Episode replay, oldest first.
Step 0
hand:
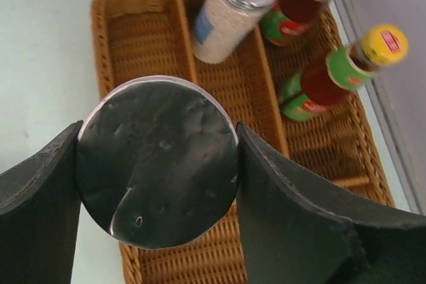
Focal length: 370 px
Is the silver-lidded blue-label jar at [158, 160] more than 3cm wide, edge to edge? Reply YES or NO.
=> YES
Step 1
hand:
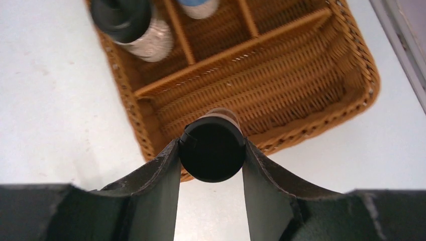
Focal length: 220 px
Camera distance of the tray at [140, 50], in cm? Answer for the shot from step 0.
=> About 46.9cm
